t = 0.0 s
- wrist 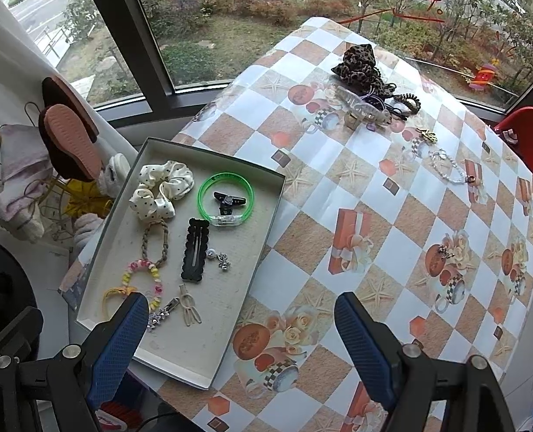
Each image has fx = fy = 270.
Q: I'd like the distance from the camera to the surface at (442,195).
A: 385 millimeters.
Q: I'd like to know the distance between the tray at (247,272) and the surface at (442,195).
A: 346 millimeters.
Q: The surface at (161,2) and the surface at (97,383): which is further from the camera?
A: The surface at (161,2).
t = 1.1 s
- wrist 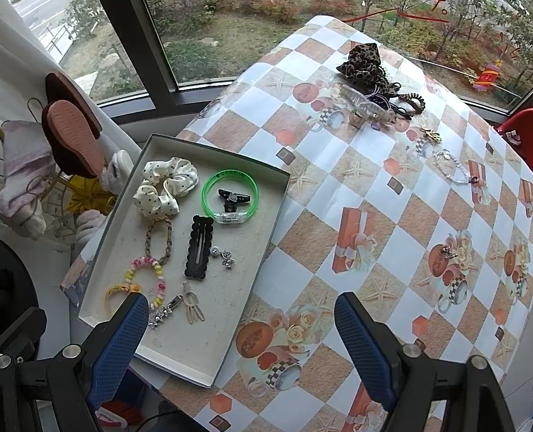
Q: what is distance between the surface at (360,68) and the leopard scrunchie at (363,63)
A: 14 millimeters.
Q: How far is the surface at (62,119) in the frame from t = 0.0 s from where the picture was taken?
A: 405 millimeters.
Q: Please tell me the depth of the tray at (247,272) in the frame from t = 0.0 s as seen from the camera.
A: 340 millimeters.
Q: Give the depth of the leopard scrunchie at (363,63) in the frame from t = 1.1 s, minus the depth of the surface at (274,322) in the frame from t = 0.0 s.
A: 81 millimeters.
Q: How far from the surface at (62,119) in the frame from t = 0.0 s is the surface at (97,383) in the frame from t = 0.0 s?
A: 561 millimeters.
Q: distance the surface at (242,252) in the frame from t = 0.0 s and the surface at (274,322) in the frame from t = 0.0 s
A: 102 millimeters.
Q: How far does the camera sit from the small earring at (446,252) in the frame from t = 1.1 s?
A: 354 millimeters.
